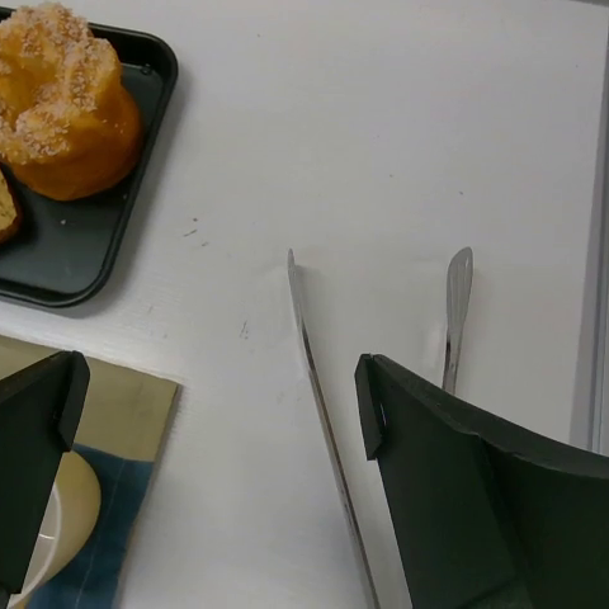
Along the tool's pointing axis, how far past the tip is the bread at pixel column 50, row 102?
approx. 0.232 metres
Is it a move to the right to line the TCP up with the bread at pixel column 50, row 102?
no
